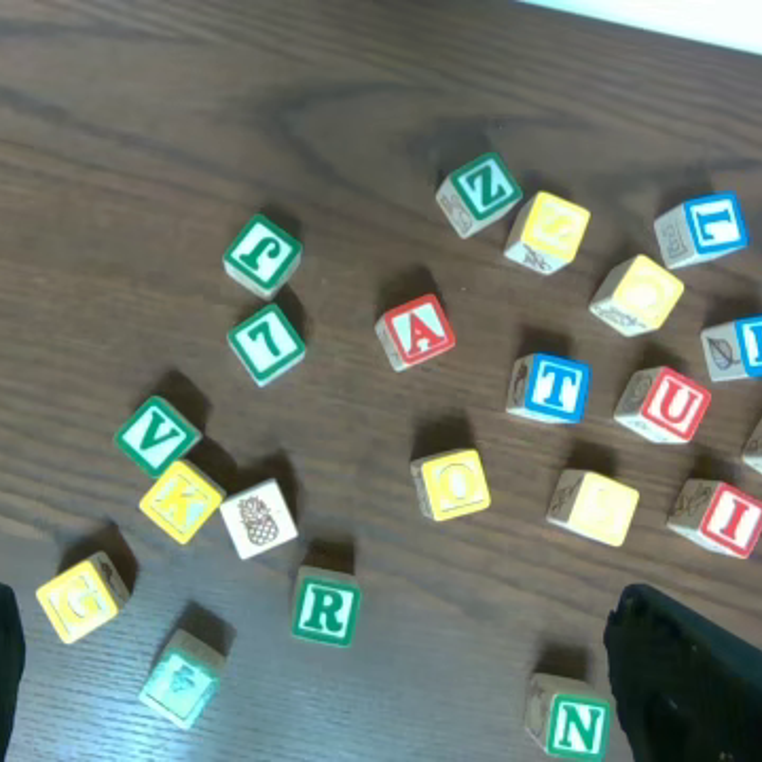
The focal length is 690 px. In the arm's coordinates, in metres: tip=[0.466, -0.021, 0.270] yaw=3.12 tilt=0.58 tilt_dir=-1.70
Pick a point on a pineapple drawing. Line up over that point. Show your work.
Pineapple drawing: at (255, 515)
Spot straight below the gripper: (269, 511)
Offset right in the picture: about -0.007 m
Offset up in the picture: about -0.002 m
Picture right, in the arm's axes = (cos(yaw), sin(yaw)) = (cos(3.12), sin(3.12)) = (-1.000, 0.022)
Picture up, in the arm's axes = (-sin(yaw), cos(yaw)) = (-0.022, -1.000)
Move = offset right * picture right + offset up * picture up = -0.007 * (-1.000, 0.022) + (-0.002) * (-0.022, -1.000) = (0.007, 0.002) m
Target = tip + move = (0.466, -0.021) + (0.007, 0.002) = (0.473, -0.019) m
Distance to move = sqrt(0.007^2 + 0.002^2) = 0.007 m
Lined up before the move (within 0.02 m)? 0.007 < 0.02, so yes
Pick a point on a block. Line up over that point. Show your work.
Block: at (636, 297)
Spot straight below the gripper: (269, 511)
Offset right in the picture: about 0.189 m
Offset up in the picture: about 0.111 m
Picture right, in the arm's axes = (cos(yaw), sin(yaw)) = (cos(3.12), sin(3.12)) = (-1.000, 0.022)
Picture up, in the arm's axes = (-sin(yaw), cos(yaw)) = (-0.022, -1.000)
Move = offset right * picture right + offset up * picture up = 0.189 * (-1.000, 0.022) + 0.111 * (-0.022, -1.000) = (-0.191, -0.107) m
Target = tip + move = (0.466, -0.021) + (-0.191, -0.107) = (0.275, -0.128) m
Distance to move = sqrt((-0.191)^2 + (-0.107)^2) = 0.219 m
Lined up before the move (within 0.02 m)? 0.219 >= 0.02, so no
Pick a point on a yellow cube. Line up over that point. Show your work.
Yellow cube: at (185, 496)
Spot straight below the gripper: (269, 511)
Offset right in the picture: about -0.041 m
Offset up in the picture: about 0.006 m
Picture right, in the arm's axes = (cos(yaw), sin(yaw)) = (cos(3.12), sin(3.12)) = (-1.000, 0.022)
Picture up, in the arm's axes = (-sin(yaw), cos(yaw)) = (-0.022, -1.000)
Move = offset right * picture right + offset up * picture up = -0.041 * (-1.000, 0.022) + 0.006 * (-0.022, -1.000) = (0.041, -0.007) m
Target = tip + move = (0.466, -0.021) + (0.041, -0.007) = (0.507, -0.028) m
Distance to move = sqrt(0.041^2 + (-0.007)^2) = 0.042 m
Lined up before the move (within 0.02 m)? 0.042 >= 0.02, so no
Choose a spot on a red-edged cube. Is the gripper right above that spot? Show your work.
Red-edged cube: at (415, 331)
Spot straight below the gripper: (269, 511)
Offset right in the picture: about 0.073 m
Offset up in the picture: about 0.091 m
Picture right, in the arm's axes = (cos(yaw), sin(yaw)) = (cos(3.12), sin(3.12)) = (-1.000, 0.022)
Picture up, in the arm's axes = (-sin(yaw), cos(yaw)) = (-0.022, -1.000)
Move = offset right * picture right + offset up * picture up = 0.073 * (-1.000, 0.022) + 0.091 * (-0.022, -1.000) = (-0.075, -0.089) m
Target = tip + move = (0.466, -0.021) + (-0.075, -0.089) = (0.391, -0.110) m
Distance to move = sqrt((-0.075)^2 + (-0.089)^2) = 0.116 m
Lined up (within 0.02 m)? 0.116 >= 0.02, so no
